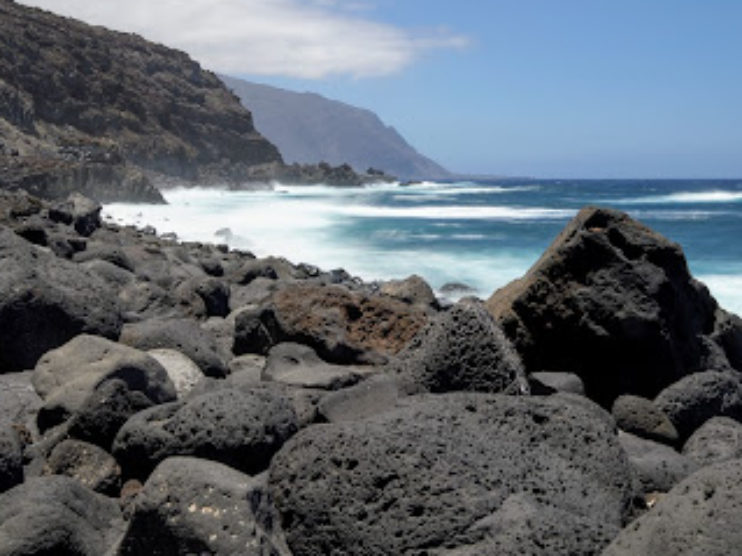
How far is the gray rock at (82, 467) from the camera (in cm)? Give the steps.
Endpoints: (46, 455), (121, 482)
Actual span ~ 35.0 cm
Span in the image = sqrt((121 - 46)**2 + (482 - 455)**2) = 80 px
Focal length ~ 900 px
Distance = focal length * actual span / span in the image = 900 * 35.0 / 80 = 393.8 cm
